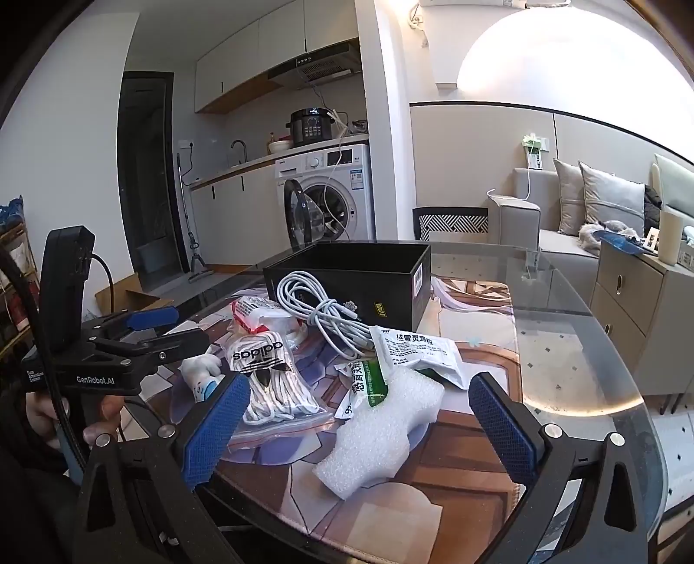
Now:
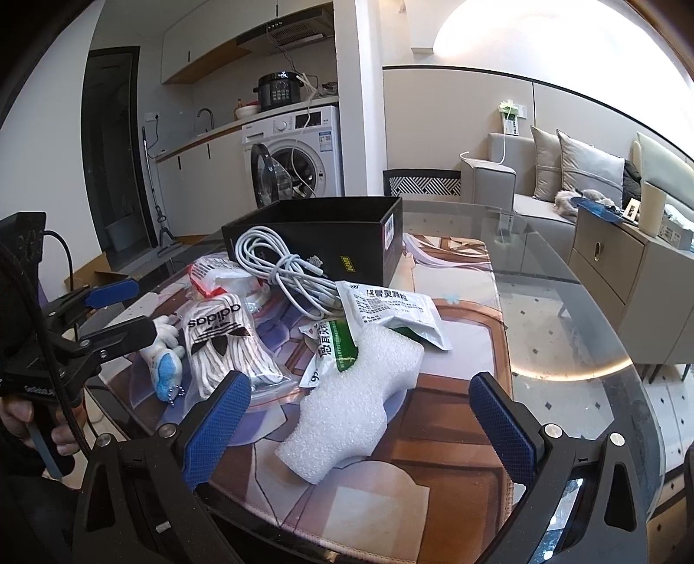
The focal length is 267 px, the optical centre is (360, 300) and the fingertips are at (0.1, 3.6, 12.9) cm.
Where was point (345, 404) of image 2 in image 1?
[375, 433]
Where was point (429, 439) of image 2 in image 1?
[445, 466]
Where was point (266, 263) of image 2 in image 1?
[306, 305]
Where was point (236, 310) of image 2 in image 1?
[278, 347]
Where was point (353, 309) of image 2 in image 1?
[384, 352]
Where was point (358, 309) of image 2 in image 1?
[389, 352]
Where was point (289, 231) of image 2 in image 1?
[327, 277]
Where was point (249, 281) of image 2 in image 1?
[289, 321]
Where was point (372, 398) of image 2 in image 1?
[398, 429]
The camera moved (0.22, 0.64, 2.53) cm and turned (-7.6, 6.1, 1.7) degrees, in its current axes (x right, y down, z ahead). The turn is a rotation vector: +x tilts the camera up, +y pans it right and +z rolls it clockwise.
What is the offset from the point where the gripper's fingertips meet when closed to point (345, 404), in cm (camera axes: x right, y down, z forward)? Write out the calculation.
In image 1: (375, 433)
Lens distortion: too large to triangulate
Depth by eye ≈ 11.9 cm
Right of the camera ≈ -0.7 cm
Down from the camera ≈ 4.9 cm
Offset = (right, down, depth) - fingertips = (-0.7, 4.9, 11.9) - (0.1, 3.6, 12.9) = (-0.8, 1.3, -1.0) cm
Between the fingers? yes
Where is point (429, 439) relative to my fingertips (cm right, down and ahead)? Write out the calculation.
In image 1: (445, 466)
Lens distortion: too large to triangulate
Depth by eye ≈ 12.8 cm
Right of the camera ≈ 3.8 cm
Down from the camera ≈ 7.6 cm
Offset = (right, down, depth) - fingertips = (3.8, 7.6, 12.8) - (0.1, 3.6, 12.9) = (3.7, 4.0, -0.1) cm
Between the fingers? no
